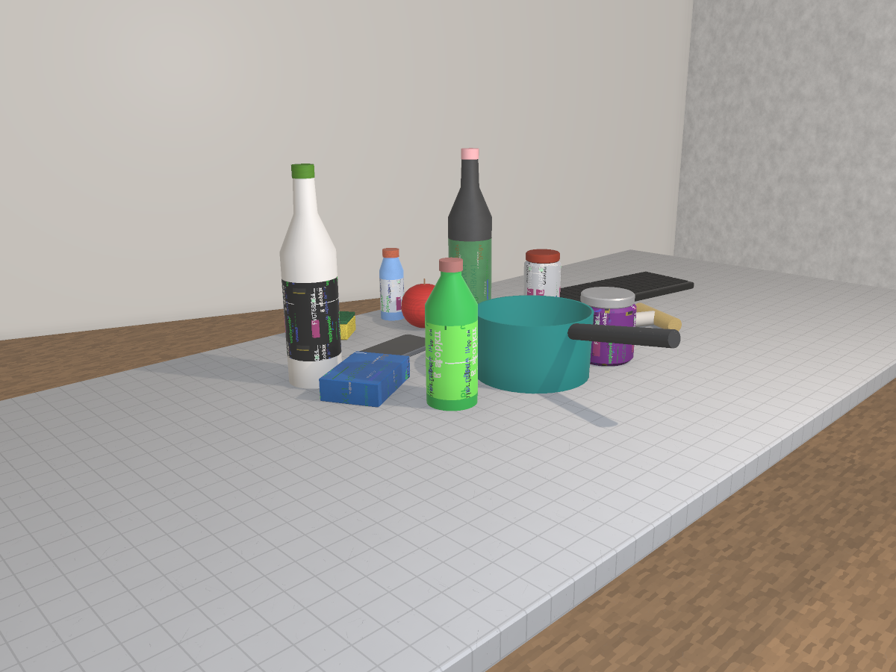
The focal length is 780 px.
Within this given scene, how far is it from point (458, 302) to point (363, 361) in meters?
0.199

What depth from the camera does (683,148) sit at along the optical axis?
16.662 feet

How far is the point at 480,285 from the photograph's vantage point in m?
1.340

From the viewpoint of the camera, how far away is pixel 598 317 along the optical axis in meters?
1.127

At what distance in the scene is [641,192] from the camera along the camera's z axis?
5.060 meters

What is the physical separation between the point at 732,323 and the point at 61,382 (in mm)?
2811

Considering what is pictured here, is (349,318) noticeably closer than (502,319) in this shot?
No

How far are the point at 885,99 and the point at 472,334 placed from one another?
3.638 meters

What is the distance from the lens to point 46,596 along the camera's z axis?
628 millimetres

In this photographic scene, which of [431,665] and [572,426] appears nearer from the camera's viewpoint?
[431,665]

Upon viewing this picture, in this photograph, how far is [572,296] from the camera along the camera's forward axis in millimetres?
1485

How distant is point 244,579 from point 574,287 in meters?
1.042

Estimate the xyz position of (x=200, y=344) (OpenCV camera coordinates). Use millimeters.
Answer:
(-1180, 41, 3696)

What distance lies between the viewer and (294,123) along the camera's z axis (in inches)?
160.23

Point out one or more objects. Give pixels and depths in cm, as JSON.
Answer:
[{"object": "bottle", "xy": [451, 340], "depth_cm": 96.4}]

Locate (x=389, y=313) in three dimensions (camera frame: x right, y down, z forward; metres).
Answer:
(-0.105, -0.040, 1.394)

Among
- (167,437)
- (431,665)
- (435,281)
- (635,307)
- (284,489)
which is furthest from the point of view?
(435,281)

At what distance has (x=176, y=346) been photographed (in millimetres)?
3677
